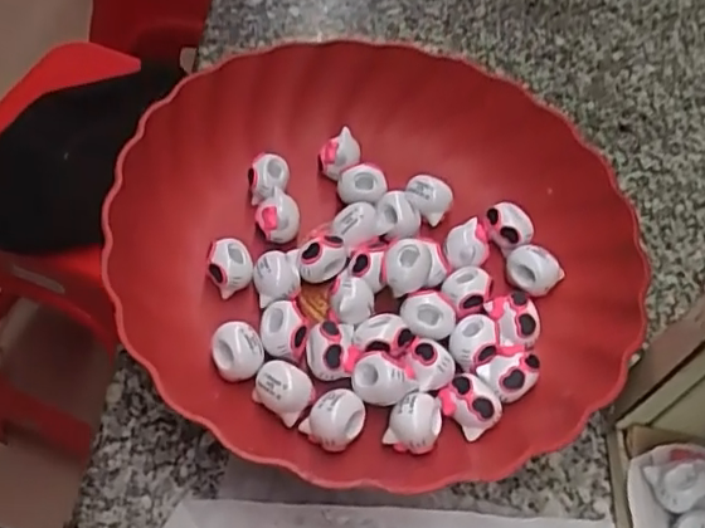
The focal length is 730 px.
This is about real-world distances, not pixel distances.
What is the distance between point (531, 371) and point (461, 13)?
33.6 cm

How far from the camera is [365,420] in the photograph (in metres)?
0.316

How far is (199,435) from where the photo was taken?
1.027ft

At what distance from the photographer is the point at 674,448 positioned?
314mm

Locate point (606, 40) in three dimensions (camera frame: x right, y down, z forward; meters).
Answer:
(0.192, -0.169, 0.568)

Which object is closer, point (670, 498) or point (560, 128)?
point (670, 498)

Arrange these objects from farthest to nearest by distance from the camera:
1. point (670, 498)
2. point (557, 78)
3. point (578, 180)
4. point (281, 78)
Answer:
1. point (557, 78)
2. point (281, 78)
3. point (578, 180)
4. point (670, 498)

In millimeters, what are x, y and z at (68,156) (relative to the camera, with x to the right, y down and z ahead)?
(-260, -99, 656)

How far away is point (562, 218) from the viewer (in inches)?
15.72

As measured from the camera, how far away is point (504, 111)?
1.337 feet

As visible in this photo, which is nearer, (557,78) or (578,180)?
(578,180)

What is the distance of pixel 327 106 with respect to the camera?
1.455 feet

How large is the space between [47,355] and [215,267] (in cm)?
90.2

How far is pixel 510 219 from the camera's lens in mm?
391

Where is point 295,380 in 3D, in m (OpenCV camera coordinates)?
(-0.025, 0.050, 0.315)

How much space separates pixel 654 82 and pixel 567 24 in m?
0.087

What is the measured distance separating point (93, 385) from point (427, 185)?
90.3 cm

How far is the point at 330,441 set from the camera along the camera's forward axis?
30.6 centimetres

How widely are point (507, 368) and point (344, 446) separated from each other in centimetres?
8.2

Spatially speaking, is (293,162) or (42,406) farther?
(42,406)

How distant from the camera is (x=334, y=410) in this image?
0.308 meters

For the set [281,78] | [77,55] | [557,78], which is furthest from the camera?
[77,55]

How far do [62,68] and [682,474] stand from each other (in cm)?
93.2
